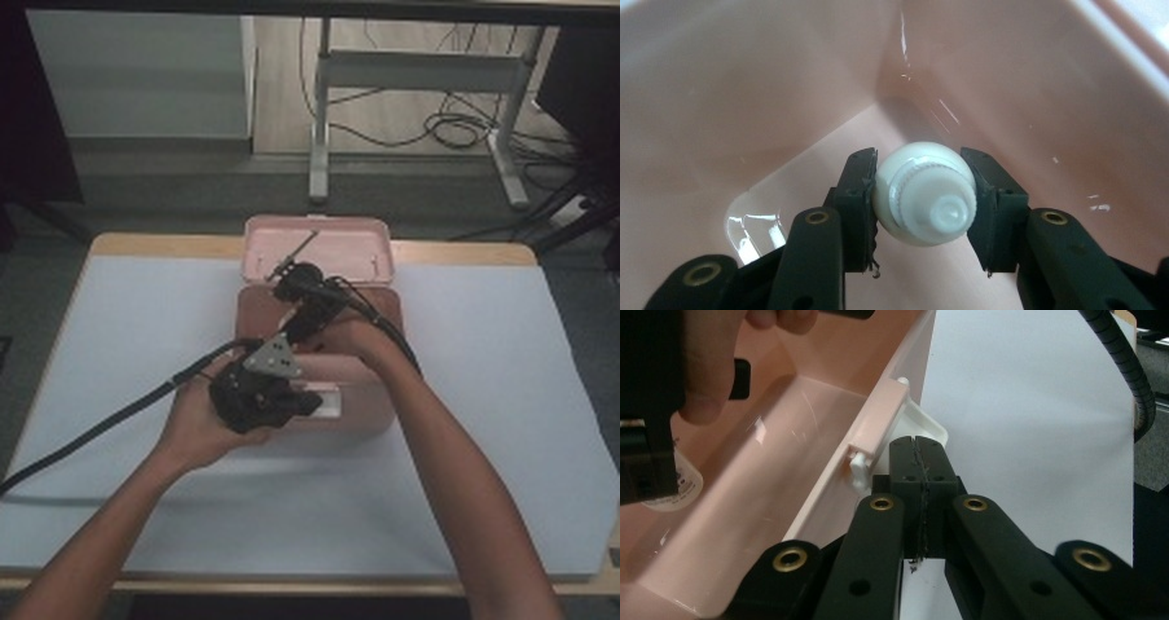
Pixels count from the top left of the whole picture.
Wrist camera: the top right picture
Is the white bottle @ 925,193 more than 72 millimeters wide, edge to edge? no
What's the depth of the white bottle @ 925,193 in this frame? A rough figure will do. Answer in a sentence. The z-distance from the camera to the white bottle @ 925,193 is 8 centimeters.
